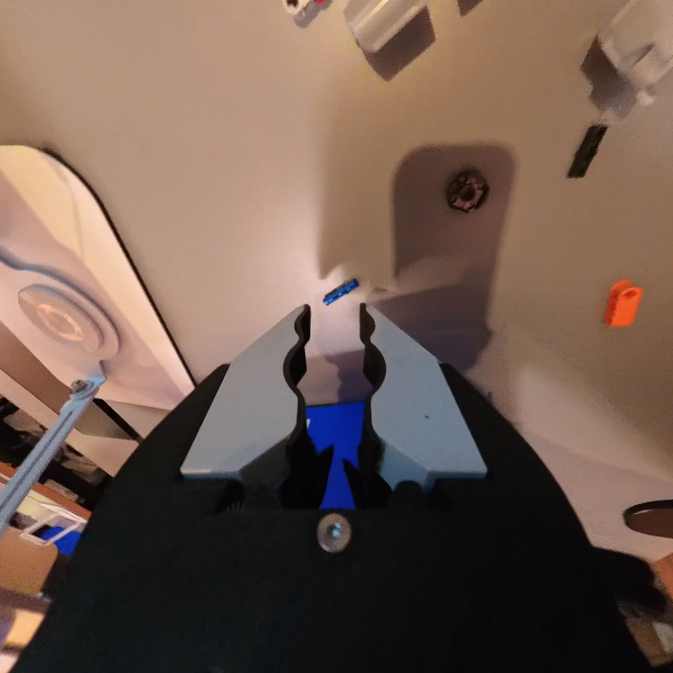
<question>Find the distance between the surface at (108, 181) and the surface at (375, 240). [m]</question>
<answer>0.147m.</answer>
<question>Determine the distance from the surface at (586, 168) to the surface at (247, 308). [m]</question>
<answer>0.180m.</answer>
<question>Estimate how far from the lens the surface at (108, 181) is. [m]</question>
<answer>0.152m.</answer>
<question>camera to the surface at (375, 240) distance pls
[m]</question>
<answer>0.143m.</answer>
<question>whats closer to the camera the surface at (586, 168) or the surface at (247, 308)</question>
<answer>The surface at (586, 168).</answer>
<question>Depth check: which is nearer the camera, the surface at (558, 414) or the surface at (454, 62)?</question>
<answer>The surface at (454, 62).</answer>
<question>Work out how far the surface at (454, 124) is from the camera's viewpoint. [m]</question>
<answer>0.109m.</answer>
